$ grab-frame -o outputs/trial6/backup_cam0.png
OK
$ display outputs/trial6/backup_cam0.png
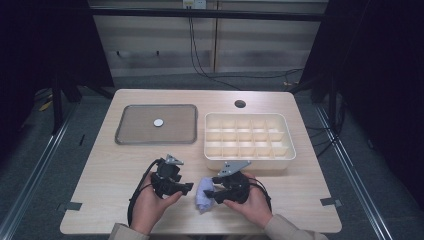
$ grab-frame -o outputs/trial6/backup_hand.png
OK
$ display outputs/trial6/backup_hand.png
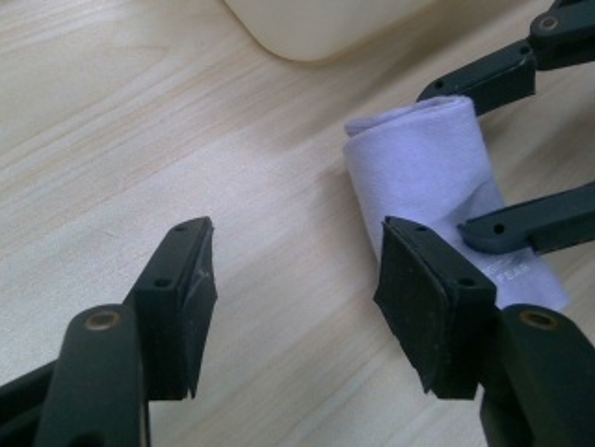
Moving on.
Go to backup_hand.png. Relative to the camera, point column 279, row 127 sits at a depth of 0.171 meters.
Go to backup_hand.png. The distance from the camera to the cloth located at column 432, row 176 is 0.138 meters.
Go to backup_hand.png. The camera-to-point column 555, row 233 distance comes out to 0.131 meters.
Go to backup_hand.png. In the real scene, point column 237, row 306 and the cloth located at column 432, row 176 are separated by 0.080 meters, point to point.
